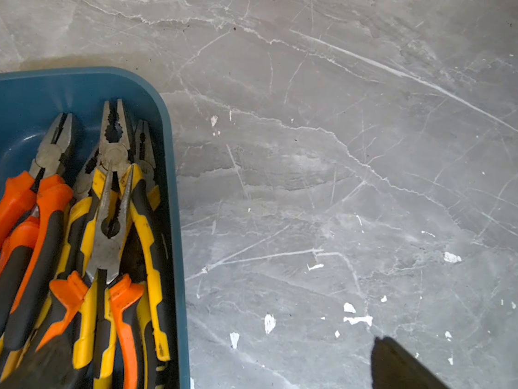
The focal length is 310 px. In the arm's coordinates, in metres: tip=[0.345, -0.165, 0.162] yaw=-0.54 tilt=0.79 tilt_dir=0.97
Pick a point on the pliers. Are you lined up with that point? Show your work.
Pliers: at (1, 298)
Where the gripper would land, going straight down: (205, 313)
Offset right in the image ≈ -0.127 m
Offset up in the image ≈ 0.013 m
Image right, in the arm's axes = (cos(yaw), sin(yaw)) = (cos(-0.54), sin(-0.54)) = (0.858, -0.514)
Image up, in the arm's axes = (-sin(yaw), cos(yaw)) = (0.514, 0.858)
Move = offset right * image right + offset up * image up = -0.127 * (0.858, -0.514) + 0.013 * (0.514, 0.858) = (-0.102, 0.076) m
New position = tip + move = (0.345, -0.165) + (-0.102, 0.076) = (0.243, -0.089) m
Distance to move = sqrt((-0.102)^2 + 0.076^2) = 0.127 m
Lined up (within 0.02 m)? 0.127 >= 0.02, so no
